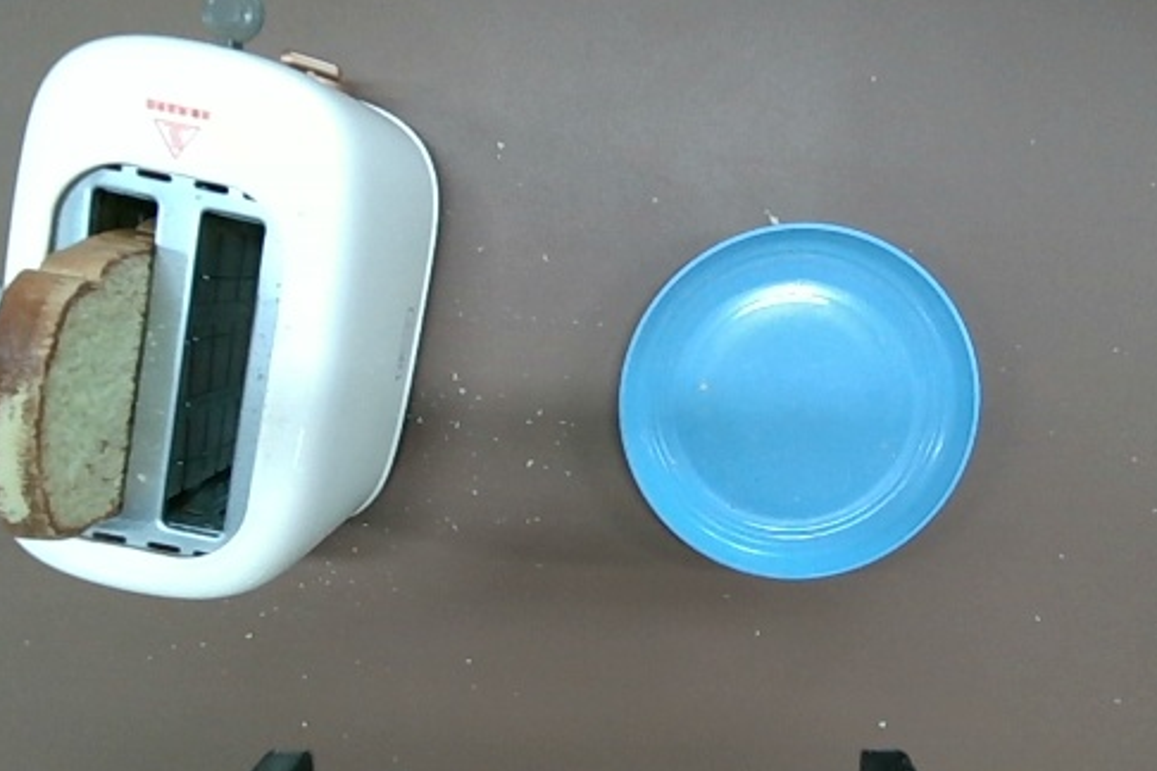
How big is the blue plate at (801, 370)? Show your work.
Actual span ≈ 19.8 cm
Opposite edges: (620, 400), (979, 400)
Apparent span = 979 - 620 = 359 px
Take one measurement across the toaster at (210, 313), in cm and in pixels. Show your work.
Actual span ≈ 21.6 cm
Opposite edges: (170, 596), (247, 54)
Apparent span = sqrt((247 - 170)^2 + (596 - 54)^2) = 547 px
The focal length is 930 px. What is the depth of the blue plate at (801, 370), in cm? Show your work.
Depth = focal length * actual span / apparent span = 930 * 19.8 / 359 = 51.3 cm
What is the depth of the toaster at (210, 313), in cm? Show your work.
Depth = focal length * actual span / apparent span = 930 * 21.6 / 547 = 36.7 cm
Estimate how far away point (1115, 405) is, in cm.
53.8
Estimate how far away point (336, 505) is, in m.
0.424
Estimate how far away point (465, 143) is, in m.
0.502
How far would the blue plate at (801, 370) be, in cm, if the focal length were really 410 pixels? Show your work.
Depth = focal length * actual span / apparent span = 410 * 19.8 / 359 = 22.6 cm
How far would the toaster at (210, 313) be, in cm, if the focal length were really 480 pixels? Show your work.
Depth = focal length * actual span / apparent span = 480 * 21.6 / 547 = 19.0 cm
